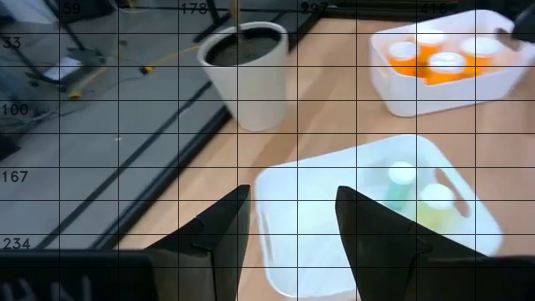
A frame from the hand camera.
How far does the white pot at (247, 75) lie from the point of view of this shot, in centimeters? 37.4 centimeters
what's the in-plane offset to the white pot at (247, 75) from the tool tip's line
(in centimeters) 4.3 centimeters to the left / 2.9 centimeters up
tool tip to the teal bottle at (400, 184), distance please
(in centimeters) 22.3 centimeters
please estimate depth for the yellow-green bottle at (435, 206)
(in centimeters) 26.3 centimeters
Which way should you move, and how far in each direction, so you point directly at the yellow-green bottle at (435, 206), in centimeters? 15.2 centimeters to the right / 8.3 centimeters down
